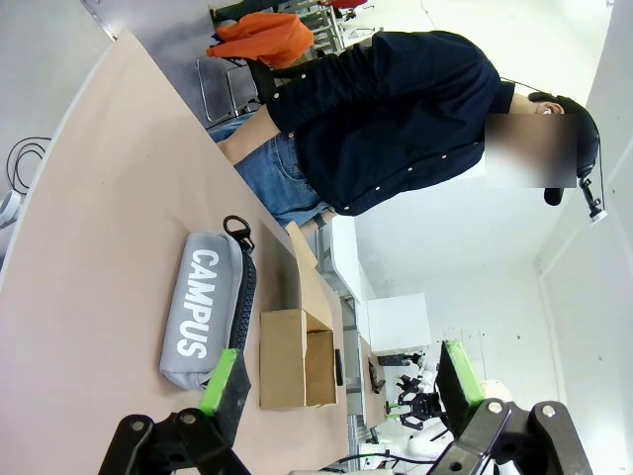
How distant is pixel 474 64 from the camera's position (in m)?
0.64

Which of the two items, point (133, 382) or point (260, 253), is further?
point (260, 253)

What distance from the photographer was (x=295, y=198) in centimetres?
92.0

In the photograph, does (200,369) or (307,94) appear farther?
(307,94)

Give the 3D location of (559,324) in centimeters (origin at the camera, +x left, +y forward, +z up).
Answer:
(-236.7, 288.4, -79.4)

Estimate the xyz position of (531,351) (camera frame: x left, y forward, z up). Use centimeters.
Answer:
(-214.2, 302.2, -108.7)

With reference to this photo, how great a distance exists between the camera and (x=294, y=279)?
0.90m

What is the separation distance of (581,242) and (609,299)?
572 millimetres

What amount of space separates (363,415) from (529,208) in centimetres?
205.8

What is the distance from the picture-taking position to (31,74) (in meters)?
0.82

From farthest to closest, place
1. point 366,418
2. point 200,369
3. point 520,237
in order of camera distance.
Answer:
point 520,237, point 366,418, point 200,369

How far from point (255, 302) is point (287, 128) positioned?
41.0 cm

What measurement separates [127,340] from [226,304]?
14.5 centimetres

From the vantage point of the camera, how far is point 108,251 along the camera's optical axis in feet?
1.10

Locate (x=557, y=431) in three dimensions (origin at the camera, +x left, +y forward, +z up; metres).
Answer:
(-0.065, 0.071, -0.051)

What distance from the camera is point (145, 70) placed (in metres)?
0.42

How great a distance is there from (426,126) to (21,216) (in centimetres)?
74.0

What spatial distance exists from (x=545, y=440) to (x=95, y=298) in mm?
368

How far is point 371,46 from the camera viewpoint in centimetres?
67.3

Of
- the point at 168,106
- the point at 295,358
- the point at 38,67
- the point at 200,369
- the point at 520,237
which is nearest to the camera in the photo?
the point at 200,369

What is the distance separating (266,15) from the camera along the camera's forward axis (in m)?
1.75

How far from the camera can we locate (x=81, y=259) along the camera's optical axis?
29.9cm

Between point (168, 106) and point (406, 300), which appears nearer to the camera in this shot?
point (168, 106)
